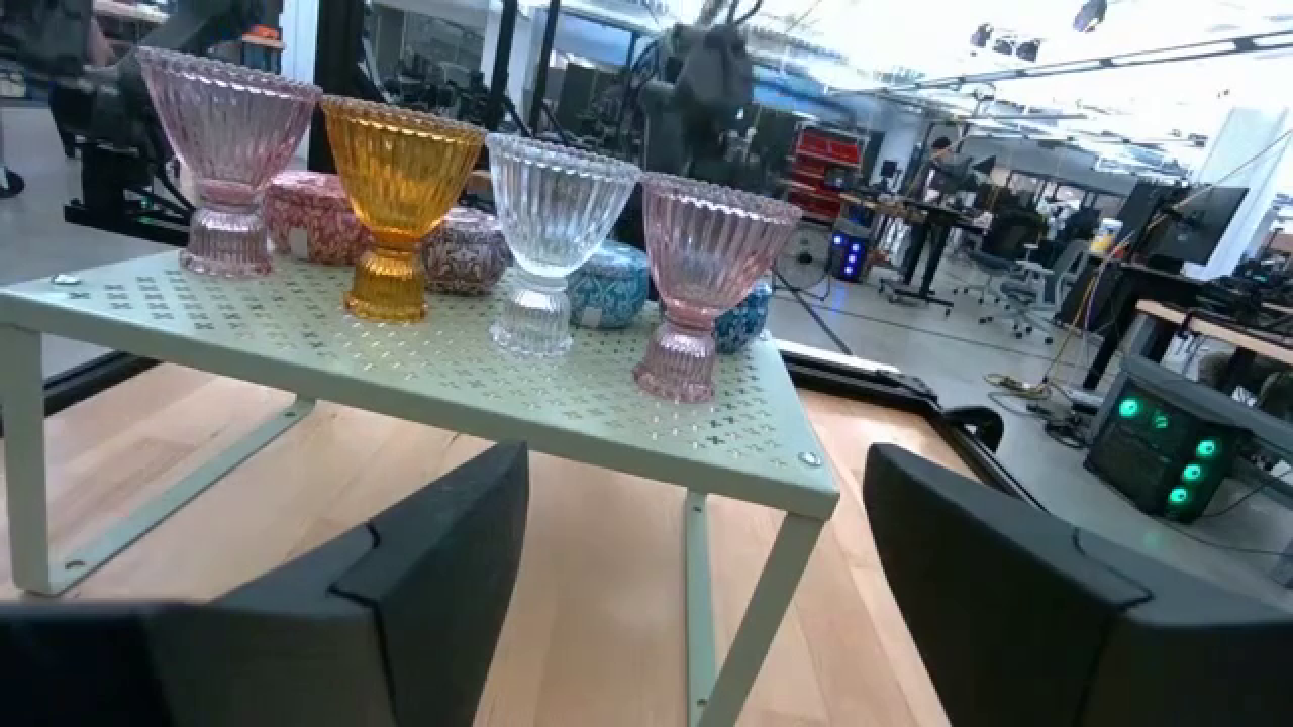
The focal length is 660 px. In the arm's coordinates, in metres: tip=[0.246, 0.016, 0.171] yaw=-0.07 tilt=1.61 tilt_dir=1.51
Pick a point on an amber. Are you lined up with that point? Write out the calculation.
Amber: at (396, 192)
Going straight down, the gripper lands: below the image
Offset right in the image: about -0.117 m
Offset up in the image: about 0.178 m
Image right, in the arm's axes = (cos(yaw), sin(yaw)) = (cos(-0.07), sin(-0.07)) = (0.998, -0.070)
Image up, in the arm's axes = (-sin(yaw), cos(yaw)) = (0.070, 0.998)
Move = offset right * image right + offset up * image up = -0.117 * (0.998, -0.070) + 0.178 * (0.070, 0.998) = (-0.104, 0.186) m
Target = tip + move = (0.246, 0.016) + (-0.104, 0.186) = (0.142, 0.202) m
Distance to move = sqrt((-0.104)^2 + 0.186^2) = 0.213 m
Lined up (within 0.02 m)? 0.213 >= 0.02, so no
